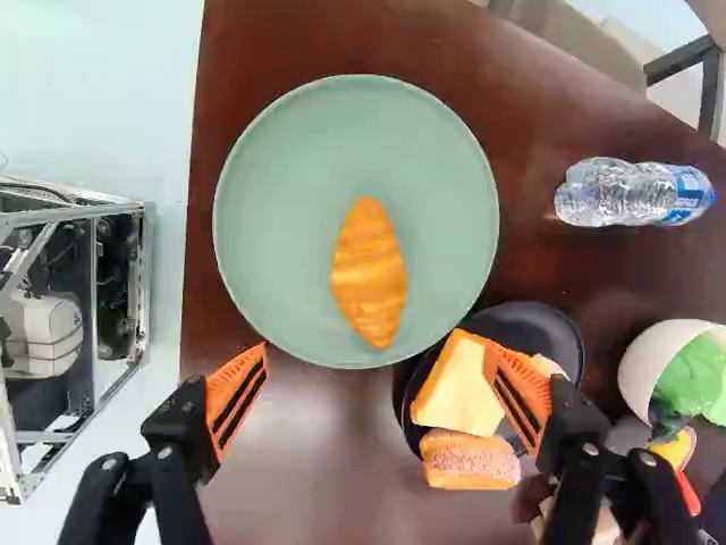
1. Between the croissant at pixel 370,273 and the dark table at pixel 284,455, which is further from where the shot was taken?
the dark table
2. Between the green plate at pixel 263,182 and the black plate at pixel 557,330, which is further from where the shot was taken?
the black plate
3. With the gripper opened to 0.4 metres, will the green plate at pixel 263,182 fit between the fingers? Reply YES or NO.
YES
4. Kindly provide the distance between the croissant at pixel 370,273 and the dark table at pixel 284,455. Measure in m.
around 0.248 metres
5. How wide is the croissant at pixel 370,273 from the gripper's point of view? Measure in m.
around 0.063 metres
